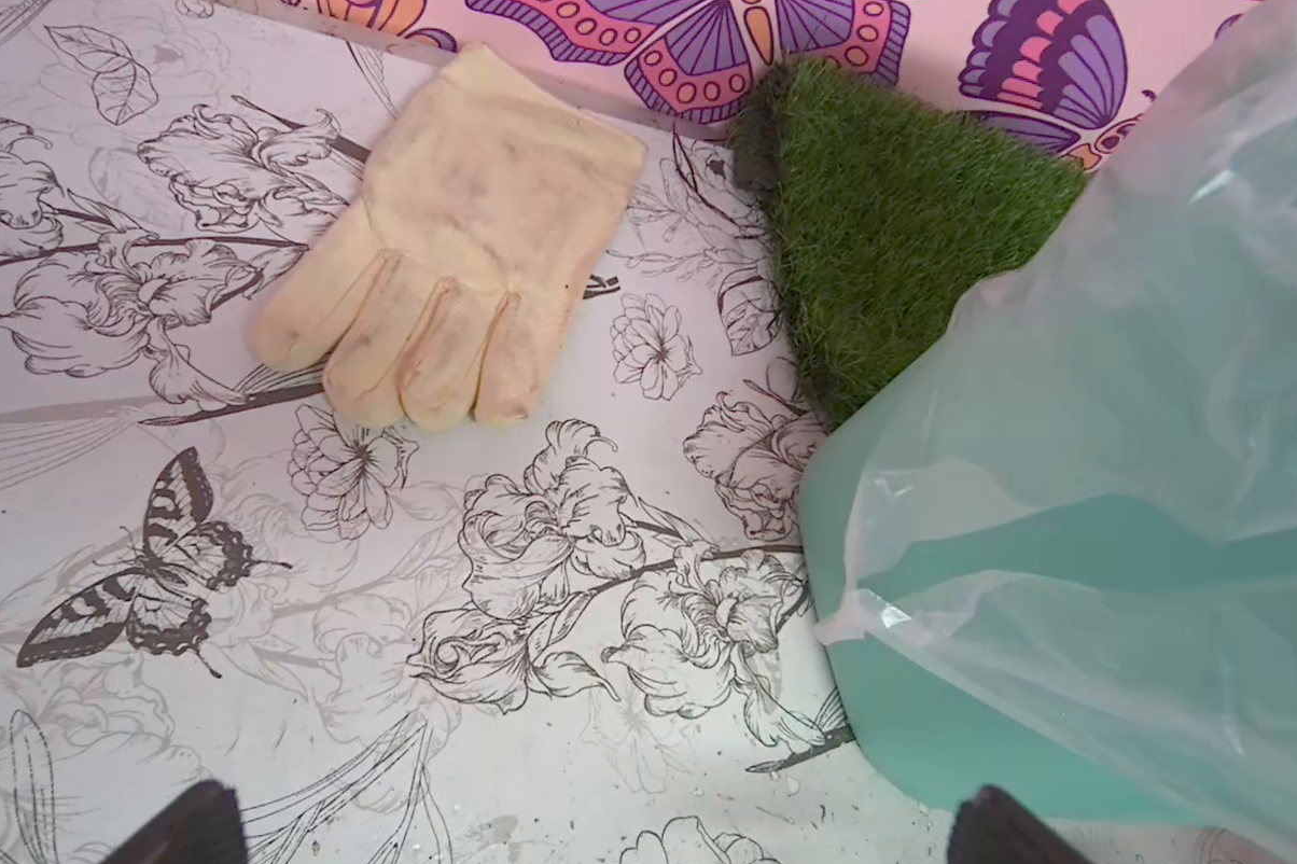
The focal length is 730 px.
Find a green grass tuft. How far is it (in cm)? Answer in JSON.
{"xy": [911, 201], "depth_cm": 49.1}
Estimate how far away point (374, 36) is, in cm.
46.5
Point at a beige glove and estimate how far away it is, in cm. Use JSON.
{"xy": [445, 274], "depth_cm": 38.0}
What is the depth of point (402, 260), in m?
0.37
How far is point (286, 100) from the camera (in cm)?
40.3
